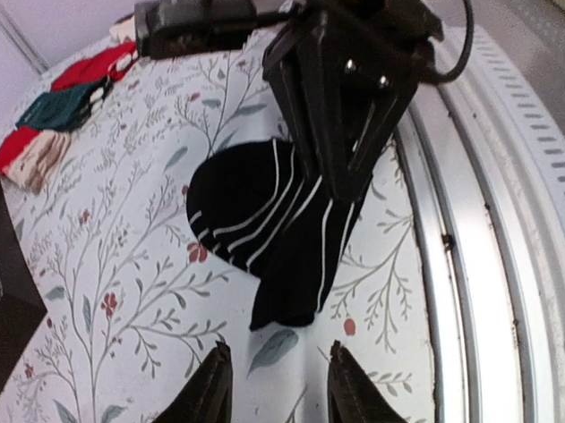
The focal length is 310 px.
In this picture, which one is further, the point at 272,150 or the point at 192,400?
the point at 272,150

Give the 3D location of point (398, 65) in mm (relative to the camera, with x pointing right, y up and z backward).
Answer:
(58, 72, -133)

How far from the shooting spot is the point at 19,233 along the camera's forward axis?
23.5 centimetres

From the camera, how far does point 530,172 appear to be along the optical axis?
0.142 metres

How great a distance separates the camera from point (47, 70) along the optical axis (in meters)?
0.575

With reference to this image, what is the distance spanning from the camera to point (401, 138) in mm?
179

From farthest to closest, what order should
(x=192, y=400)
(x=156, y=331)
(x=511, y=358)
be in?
1. (x=156, y=331)
2. (x=511, y=358)
3. (x=192, y=400)

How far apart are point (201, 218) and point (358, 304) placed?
103mm

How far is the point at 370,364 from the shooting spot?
12.2 cm

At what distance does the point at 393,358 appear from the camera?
12.1 centimetres

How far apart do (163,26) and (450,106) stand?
185 mm

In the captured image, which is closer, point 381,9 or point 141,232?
point 381,9

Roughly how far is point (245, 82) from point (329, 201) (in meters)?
0.160

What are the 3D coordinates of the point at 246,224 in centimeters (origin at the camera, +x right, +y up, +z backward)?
(-2.0, -0.8, -17.1)

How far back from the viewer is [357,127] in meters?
0.155

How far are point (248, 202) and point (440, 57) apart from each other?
0.196 meters

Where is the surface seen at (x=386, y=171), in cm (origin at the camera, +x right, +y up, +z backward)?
(6.0, 2.3, -17.0)

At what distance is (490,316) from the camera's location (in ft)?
0.381

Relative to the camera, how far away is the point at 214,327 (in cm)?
14.7

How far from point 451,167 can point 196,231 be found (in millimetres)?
157

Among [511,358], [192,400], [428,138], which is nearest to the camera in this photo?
[192,400]

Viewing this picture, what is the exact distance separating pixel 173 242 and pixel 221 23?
128 millimetres

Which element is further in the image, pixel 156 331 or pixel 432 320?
pixel 156 331
